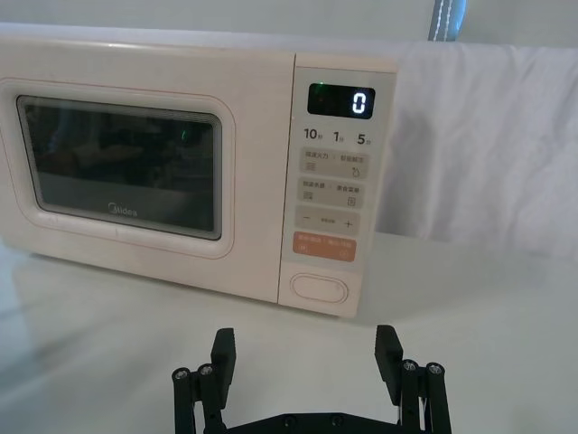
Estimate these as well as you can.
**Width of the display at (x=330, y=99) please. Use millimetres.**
Roughly 23 mm.

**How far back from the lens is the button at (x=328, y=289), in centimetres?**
Roughly 35.2 cm.

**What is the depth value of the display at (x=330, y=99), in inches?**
Roughly 11.3 in.

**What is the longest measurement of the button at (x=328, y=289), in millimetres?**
Roughly 55 mm.

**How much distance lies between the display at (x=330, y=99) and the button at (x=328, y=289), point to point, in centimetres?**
Roughly 17.8 cm.

